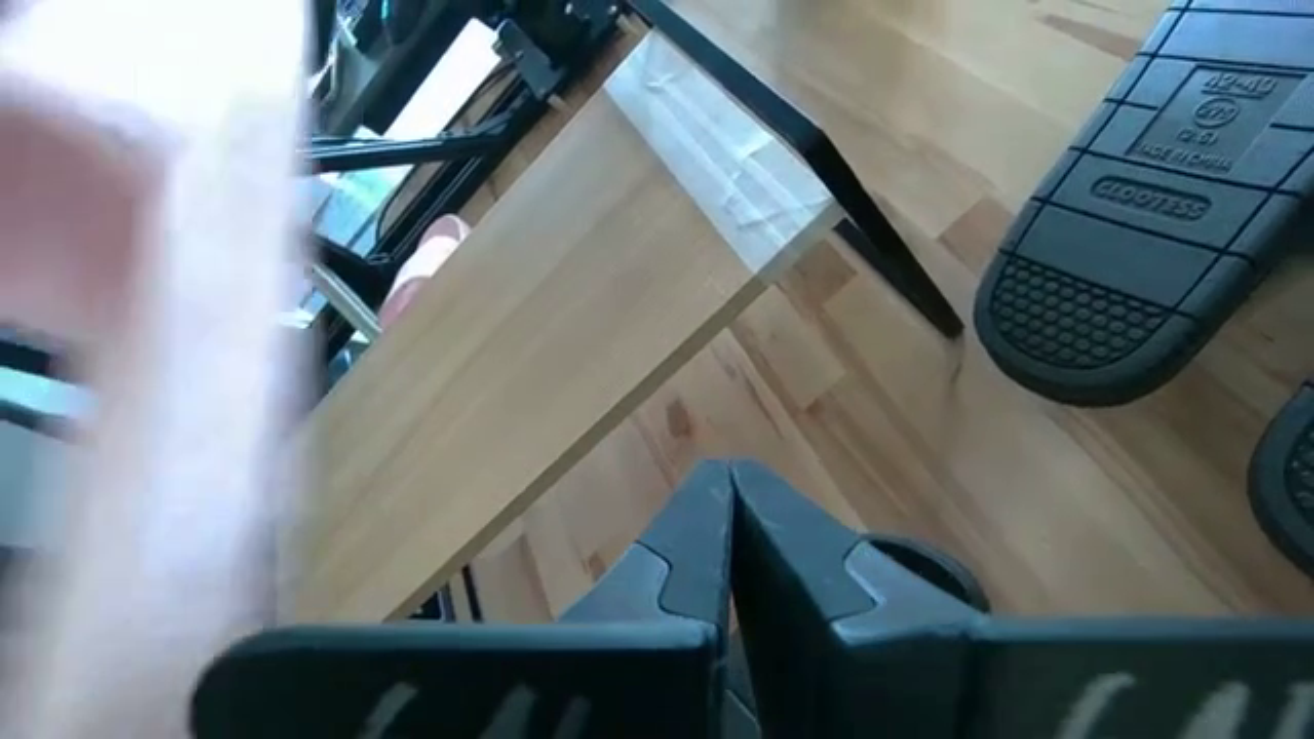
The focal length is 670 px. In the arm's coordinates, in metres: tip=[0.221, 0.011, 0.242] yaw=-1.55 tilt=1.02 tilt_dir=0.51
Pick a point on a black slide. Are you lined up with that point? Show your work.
Black slide: pixel (1161, 222)
Going straight down, the gripper lands at: (1054, 633)
Gap right in the image: about 0.085 m
Gap up in the image: about 0.134 m
Image right, in the arm's axes = (cos(yaw), sin(yaw)) = (cos(-1.55), sin(-1.55)) = (0.021, -1.000)
Image up, in the arm's axes = (-sin(yaw), cos(yaw)) = (1.000, 0.021)
Move = gap right * image right + gap up * image up = 0.085 * (0.021, -1.000) + 0.134 * (1.000, 0.021) = (0.136, -0.082) m
Goal = tip + move = (0.221, 0.011) + (0.136, -0.082) = (0.357, -0.071) m
Length of the move = sqrt(0.136^2 + (-0.082)^2) = 0.159 m
Lined up (within 0.02 m)? 0.159 >= 0.02, so no
